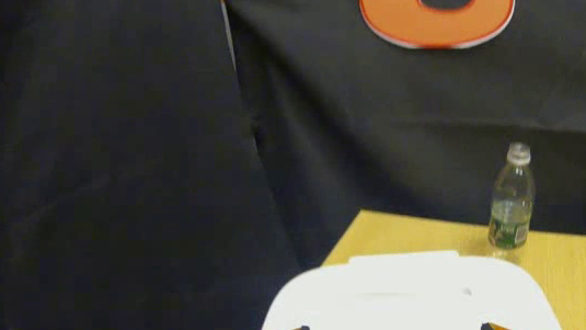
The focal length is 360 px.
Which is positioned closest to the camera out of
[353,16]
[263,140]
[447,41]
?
[447,41]

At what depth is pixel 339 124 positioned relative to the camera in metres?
0.624

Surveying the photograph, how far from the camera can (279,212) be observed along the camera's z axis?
0.827 metres

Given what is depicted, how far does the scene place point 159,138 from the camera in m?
0.620

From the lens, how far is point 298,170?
72.0cm

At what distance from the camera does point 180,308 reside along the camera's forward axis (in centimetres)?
67.4

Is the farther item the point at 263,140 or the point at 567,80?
the point at 263,140

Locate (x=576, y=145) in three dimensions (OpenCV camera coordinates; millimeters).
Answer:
(450, -44, 427)

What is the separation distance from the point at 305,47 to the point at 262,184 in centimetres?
34.8

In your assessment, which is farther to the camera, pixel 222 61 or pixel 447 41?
pixel 222 61

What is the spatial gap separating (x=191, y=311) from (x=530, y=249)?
687 millimetres

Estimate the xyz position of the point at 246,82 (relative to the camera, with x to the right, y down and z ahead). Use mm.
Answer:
(-104, -192, 716)

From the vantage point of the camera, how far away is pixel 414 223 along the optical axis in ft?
1.872

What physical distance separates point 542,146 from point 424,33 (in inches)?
11.45

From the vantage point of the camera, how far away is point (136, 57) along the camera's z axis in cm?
56.1

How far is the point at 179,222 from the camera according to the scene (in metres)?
0.666

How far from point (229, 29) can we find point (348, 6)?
0.261 meters

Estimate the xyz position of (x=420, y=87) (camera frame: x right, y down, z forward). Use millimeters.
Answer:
(200, -147, 529)

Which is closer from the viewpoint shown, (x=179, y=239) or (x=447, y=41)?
(x=447, y=41)

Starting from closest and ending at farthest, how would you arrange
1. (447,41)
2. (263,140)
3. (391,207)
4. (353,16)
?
1. (447,41)
2. (353,16)
3. (391,207)
4. (263,140)

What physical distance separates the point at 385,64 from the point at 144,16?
0.452 meters

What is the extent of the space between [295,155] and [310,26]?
0.935 ft

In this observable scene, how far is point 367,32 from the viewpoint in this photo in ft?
1.799
